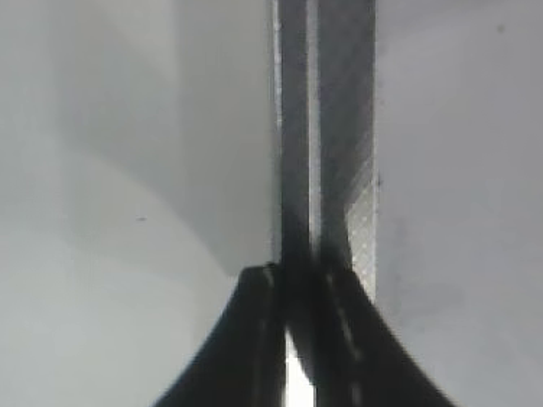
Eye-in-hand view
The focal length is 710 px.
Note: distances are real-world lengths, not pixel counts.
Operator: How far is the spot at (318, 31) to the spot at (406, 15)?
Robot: 14 mm
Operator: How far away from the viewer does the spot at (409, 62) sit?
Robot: 113 mm
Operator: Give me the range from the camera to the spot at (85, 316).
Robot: 128 mm
